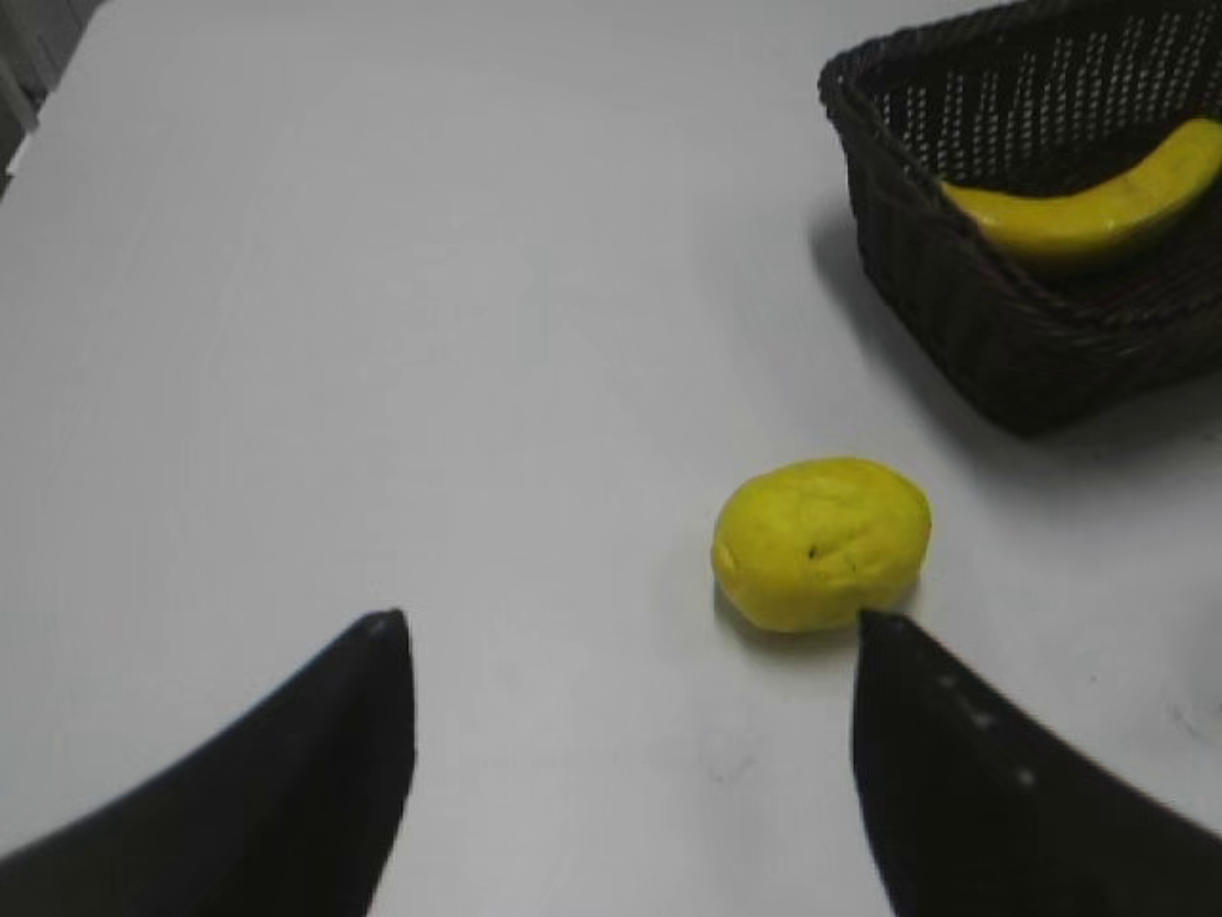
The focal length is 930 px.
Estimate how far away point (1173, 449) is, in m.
0.41
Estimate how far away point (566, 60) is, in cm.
59.9
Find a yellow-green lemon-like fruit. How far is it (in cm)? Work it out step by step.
Pixel: (823, 543)
Edge pixels: (713, 546), (927, 546)
Span in pixels = 927 - 713 = 214 px
True span ≈ 7.6 cm
Distance from the camera = focal length * true span / span in pixels = 930 * 7.6 / 214 = 33.0 cm
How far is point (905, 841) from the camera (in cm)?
10.1
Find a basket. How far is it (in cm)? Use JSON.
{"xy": [993, 325], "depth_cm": 36.3}
